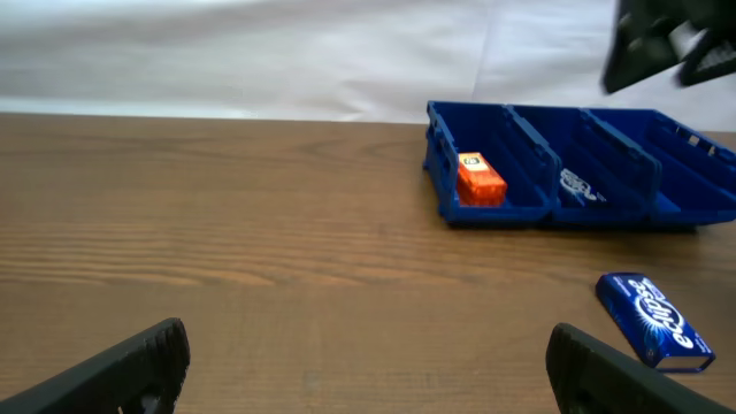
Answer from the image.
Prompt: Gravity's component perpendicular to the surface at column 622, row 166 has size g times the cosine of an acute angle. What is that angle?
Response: About 88°.

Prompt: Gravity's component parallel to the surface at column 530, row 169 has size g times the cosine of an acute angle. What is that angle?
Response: About 2°.

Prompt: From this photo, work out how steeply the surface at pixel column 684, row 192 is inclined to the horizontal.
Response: About 90°.

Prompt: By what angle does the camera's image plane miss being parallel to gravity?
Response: About 36°.

